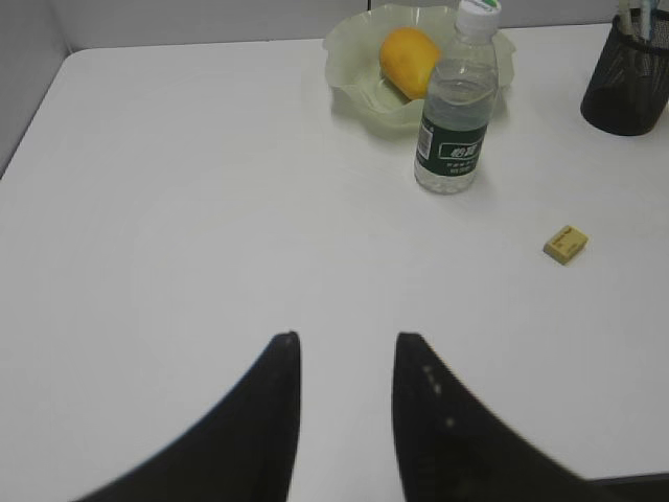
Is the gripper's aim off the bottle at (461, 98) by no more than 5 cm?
No
